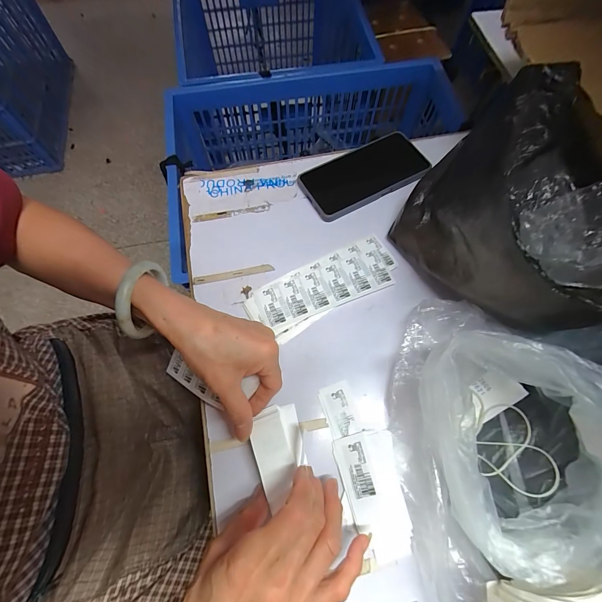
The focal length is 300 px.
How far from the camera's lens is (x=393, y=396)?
0.29 m

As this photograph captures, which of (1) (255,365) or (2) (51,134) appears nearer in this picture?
(1) (255,365)

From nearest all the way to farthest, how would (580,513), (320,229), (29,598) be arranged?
(580,513) → (29,598) → (320,229)

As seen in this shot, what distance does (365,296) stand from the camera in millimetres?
335

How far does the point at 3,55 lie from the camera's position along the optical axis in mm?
1160

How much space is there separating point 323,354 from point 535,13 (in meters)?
0.39

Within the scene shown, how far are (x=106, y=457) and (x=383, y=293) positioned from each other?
0.31 m

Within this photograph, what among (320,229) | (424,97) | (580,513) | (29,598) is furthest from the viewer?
(424,97)

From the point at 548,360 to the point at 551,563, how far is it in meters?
0.14

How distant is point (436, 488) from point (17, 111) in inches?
68.80

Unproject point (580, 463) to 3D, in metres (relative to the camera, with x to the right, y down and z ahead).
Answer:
(0.213, 0.124, 0.228)

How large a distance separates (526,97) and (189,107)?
0.96 meters

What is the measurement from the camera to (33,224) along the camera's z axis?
258mm

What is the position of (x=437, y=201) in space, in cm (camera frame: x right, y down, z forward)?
(13.8, -10.0, 30.1)

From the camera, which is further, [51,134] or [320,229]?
[51,134]

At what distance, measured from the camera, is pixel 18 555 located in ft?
0.69

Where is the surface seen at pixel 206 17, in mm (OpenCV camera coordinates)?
(-411, -1227, 1295)

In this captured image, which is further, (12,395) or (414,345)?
(414,345)

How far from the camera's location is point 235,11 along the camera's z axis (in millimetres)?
1272

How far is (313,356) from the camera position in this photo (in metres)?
0.32

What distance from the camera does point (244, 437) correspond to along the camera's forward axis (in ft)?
0.85

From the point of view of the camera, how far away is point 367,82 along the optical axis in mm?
924

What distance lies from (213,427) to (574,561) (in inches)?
11.51
